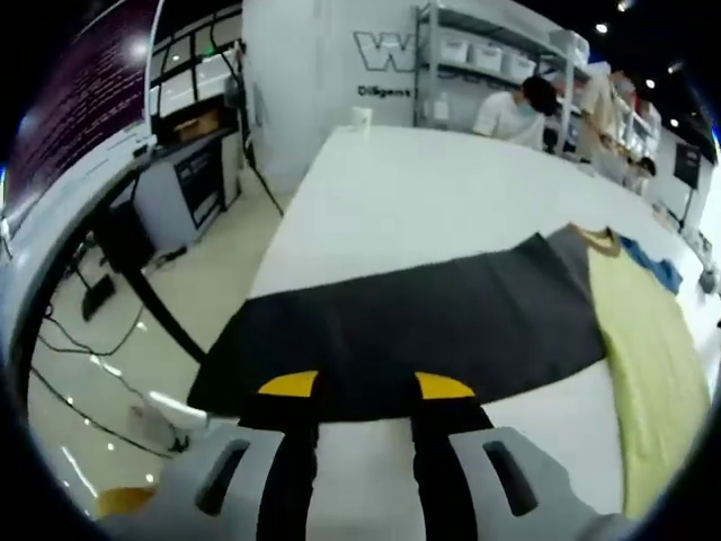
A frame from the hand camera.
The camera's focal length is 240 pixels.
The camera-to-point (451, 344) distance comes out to 15.4 centimeters.
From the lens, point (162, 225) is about 135.6 centimeters away.
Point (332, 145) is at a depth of 55.6 centimeters.
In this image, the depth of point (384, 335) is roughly 16.2 centimeters.
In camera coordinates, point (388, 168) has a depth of 41.1 centimeters.
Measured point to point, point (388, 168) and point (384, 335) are 34.1 centimeters apart.
